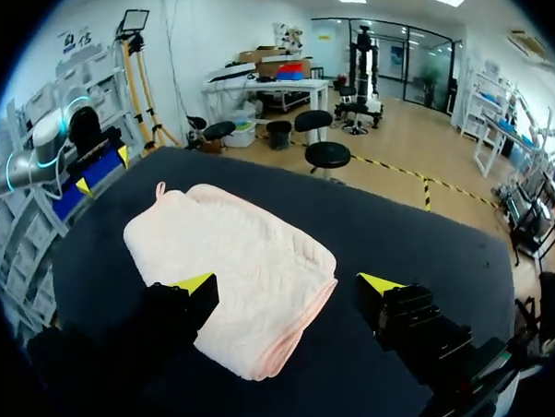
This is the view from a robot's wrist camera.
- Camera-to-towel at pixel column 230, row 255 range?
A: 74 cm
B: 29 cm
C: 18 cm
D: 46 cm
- B: 29 cm
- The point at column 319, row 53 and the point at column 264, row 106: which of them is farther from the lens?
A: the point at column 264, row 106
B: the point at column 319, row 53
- B: the point at column 319, row 53
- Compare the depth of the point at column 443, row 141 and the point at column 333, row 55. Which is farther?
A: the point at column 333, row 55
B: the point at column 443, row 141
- A: the point at column 333, row 55
